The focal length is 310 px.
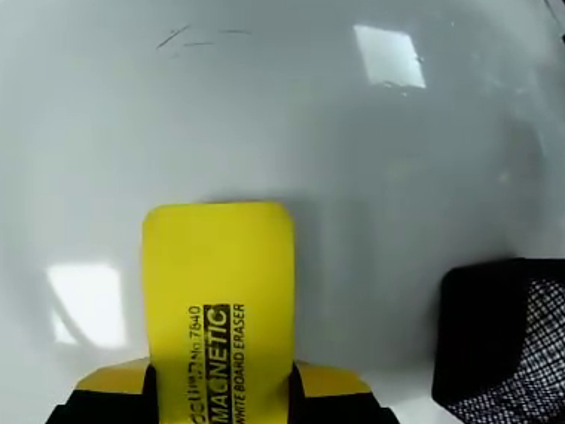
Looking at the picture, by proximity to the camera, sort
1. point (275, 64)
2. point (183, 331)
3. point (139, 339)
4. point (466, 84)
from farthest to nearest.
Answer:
point (466, 84), point (275, 64), point (139, 339), point (183, 331)

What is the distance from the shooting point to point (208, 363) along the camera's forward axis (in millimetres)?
84

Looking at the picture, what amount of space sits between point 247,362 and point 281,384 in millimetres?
14

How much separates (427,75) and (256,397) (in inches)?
6.84

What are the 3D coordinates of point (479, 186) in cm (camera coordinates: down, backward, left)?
(-1.5, -14.8, -11.0)

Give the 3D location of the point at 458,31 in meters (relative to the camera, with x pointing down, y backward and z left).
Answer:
(-0.121, -0.163, -0.126)

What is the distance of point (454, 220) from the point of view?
0.143m

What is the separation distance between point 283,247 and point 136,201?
0.220ft

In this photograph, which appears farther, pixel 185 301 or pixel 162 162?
pixel 162 162

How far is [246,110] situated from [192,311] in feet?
0.284

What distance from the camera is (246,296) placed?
3.47 inches

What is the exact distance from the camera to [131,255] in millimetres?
116

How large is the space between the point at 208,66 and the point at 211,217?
81 mm

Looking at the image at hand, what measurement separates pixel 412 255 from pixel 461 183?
0.163ft

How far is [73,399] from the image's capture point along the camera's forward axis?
5.8 cm

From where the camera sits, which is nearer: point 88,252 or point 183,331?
point 183,331

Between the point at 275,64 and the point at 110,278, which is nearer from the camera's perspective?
the point at 110,278

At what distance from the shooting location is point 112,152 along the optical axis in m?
0.119

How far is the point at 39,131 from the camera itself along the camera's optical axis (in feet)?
0.372

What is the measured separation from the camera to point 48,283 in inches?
4.22

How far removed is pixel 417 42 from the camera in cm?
15.3

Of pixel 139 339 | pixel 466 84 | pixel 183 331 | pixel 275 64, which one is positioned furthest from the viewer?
pixel 466 84

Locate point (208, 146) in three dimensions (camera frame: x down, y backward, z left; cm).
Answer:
(-2.7, -12.6, 3.0)
